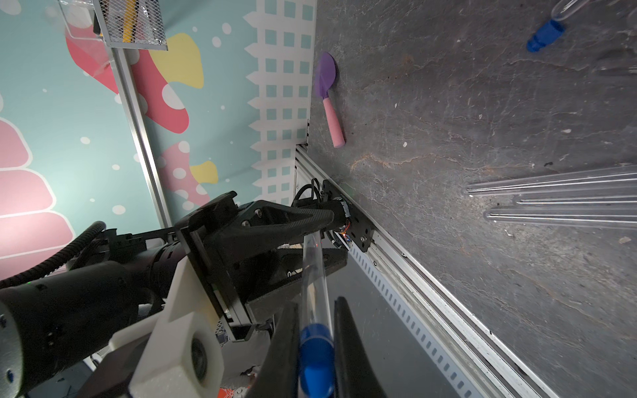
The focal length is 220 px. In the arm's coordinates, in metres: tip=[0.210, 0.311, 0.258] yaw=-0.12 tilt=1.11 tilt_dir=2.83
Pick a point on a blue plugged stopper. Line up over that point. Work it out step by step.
Blue plugged stopper: pixel (315, 355)
Spot straight below the gripper: (563, 215)
Gap right in the picture ≈ 0.024 m (measured in the arm's xy plane; from this camera angle, the point appears left of the landing spot)
Gap up in the picture ≈ 0.014 m (measured in the arm's xy plane; from this camera angle, the point appears below the landing spot)
Picture right, in the arm's axes = (cos(yaw), sin(yaw)) = (cos(-0.12), sin(-0.12)) = (0.993, -0.120)
Picture up, in the arm's axes = (-sin(yaw), cos(yaw)) = (0.120, 0.993)
Move = gap right × picture right + gap up × picture up = 0.024 × (0.993, -0.120) + 0.014 × (0.120, 0.993) = (0.026, 0.011) m
New position = tip + move = (0.210, 0.311) + (0.026, 0.011) = (0.236, 0.322) m
Distance to move = √(0.026² + 0.011²) = 0.028 m
Lined up before the move (within 0.02 m)? 0.028 ≥ 0.02, so no
